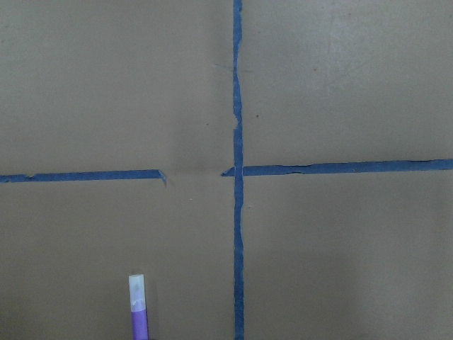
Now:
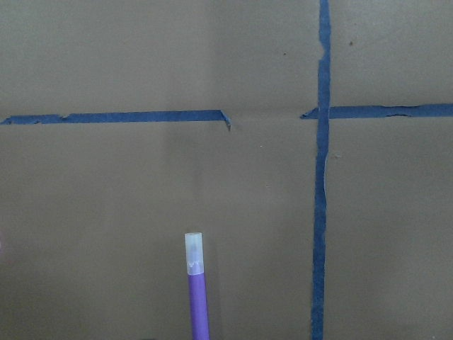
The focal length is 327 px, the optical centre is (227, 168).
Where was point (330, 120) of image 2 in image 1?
[243, 177]
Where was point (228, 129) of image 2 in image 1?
[165, 185]
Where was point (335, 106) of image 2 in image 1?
[247, 166]
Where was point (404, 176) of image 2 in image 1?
[301, 222]
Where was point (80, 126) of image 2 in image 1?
[43, 184]
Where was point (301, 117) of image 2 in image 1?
[221, 175]
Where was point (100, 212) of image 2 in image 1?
[59, 258]
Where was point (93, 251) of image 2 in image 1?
[53, 294]
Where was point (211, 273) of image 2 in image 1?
[152, 309]
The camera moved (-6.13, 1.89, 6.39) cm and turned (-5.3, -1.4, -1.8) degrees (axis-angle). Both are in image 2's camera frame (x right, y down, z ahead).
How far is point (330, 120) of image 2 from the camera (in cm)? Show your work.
Match in image 1: (243, 177)
Lens distortion: small
Without the rotation = (243, 177) rotated by (5.3, 1.4, 1.8) degrees = (251, 147)
Parallax in x = 251 - 330 = -79 px
Pixels from centre = 251 - 227 = 24 px
Depth = (focal length * move right - pixels from centre * move ahead) / parallax = (327 * (-6.13) - 24 * 6.39) / (-79) = (-2004.51 - 153.36) / (-79) = -2157.87 / (-79) = 27.3 cm
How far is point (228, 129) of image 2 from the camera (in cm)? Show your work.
Match in image 1: (165, 185)
Lens distortion: small
Without the rotation = (165, 185) rotated by (5.3, 1.4, 1.8) degrees = (173, 153)
Parallax in x = 173 - 228 = -55 px
Pixels from centre = 173 - 227 = -54 px
Depth = (focal length * move right - pixels from centre * move ahead) / parallax = (327 * (-6.13) - (-54) * 6.39) / (-55) = (-2004.51 - (-345.06)) / (-55) = -1659.45 / (-55) = 30.2 cm
